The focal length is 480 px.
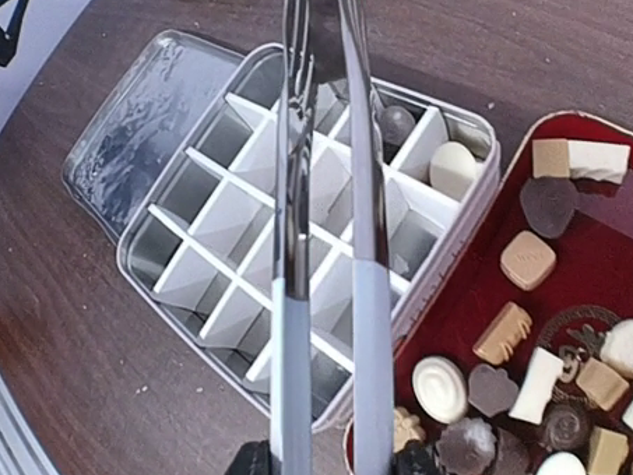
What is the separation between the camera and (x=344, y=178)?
0.913 feet

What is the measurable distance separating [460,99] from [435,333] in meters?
0.151

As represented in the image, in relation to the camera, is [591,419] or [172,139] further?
[172,139]

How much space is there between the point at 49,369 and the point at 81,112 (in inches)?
10.93

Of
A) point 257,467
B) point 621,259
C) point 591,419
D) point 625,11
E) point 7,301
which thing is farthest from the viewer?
point 7,301

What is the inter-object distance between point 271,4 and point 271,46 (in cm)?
13.1

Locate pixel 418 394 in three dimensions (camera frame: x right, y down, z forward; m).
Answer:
(0.052, 0.082, 0.234)

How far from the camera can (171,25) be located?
45.4cm

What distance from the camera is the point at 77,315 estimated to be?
0.373 m

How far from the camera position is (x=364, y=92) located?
10.7cm

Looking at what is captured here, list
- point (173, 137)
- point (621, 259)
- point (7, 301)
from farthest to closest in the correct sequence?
point (7, 301)
point (173, 137)
point (621, 259)

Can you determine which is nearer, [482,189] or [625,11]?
[482,189]

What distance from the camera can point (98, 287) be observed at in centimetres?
37.3

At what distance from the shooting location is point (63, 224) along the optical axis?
16.54 inches

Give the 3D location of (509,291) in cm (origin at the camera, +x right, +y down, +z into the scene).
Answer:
(10.4, 3.0, 24.1)

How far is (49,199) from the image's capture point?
0.445 m

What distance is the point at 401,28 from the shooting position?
33.0 centimetres

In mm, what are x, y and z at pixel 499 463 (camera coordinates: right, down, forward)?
(86, 108, 197)

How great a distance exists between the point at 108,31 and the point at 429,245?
18.92 inches

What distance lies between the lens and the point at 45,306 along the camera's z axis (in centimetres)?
39.7

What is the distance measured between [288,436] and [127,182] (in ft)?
1.177

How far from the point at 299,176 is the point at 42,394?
0.390 meters
